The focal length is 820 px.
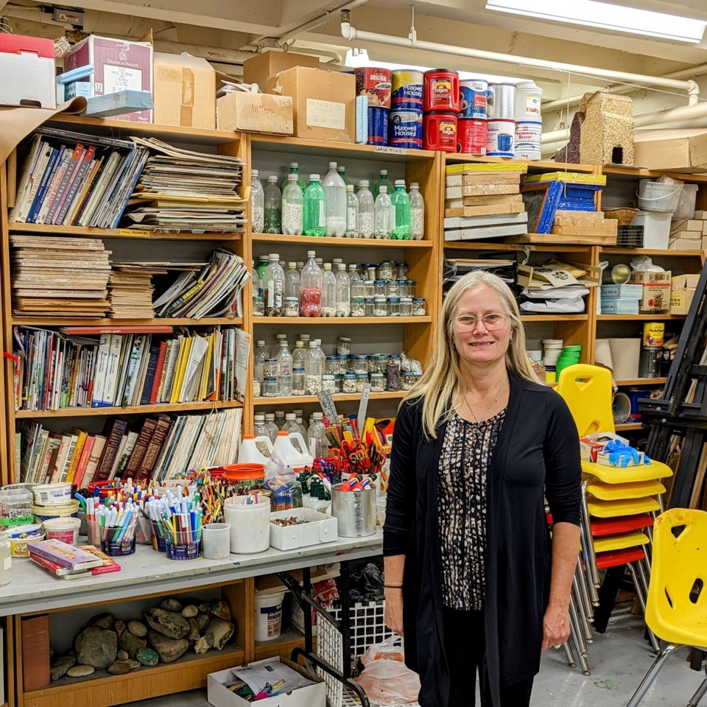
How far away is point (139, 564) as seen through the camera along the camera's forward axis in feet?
7.92

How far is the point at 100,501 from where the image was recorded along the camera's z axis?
263cm

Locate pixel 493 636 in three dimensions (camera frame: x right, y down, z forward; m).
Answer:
(0.32, 0.65, 1.88)

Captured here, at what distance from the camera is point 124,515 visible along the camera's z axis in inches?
98.4

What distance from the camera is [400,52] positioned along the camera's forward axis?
17.1ft

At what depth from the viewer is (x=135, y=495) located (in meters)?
2.71

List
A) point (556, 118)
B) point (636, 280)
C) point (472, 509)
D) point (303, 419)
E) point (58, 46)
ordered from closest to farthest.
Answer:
point (472, 509)
point (58, 46)
point (303, 419)
point (636, 280)
point (556, 118)

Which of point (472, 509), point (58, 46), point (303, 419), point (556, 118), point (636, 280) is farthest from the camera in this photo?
point (556, 118)

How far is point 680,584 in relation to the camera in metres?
2.71

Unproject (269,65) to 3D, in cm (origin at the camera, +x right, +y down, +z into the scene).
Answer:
(-36, -123, 349)

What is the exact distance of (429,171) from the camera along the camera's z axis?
12.2 ft

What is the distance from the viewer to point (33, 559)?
2400 millimetres

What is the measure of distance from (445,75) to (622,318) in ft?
5.31

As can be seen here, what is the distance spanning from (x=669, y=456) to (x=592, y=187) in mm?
1385

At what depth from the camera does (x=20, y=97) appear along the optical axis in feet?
9.21

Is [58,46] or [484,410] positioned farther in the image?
[58,46]

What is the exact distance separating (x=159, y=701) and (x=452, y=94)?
2816mm

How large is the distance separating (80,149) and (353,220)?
1190 millimetres

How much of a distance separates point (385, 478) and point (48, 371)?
51.3 inches

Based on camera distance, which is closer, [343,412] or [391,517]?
[391,517]

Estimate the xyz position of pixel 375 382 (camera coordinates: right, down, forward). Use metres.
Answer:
(0.10, 0.13, 3.74)

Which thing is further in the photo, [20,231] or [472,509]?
[20,231]

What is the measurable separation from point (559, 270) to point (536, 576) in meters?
2.41
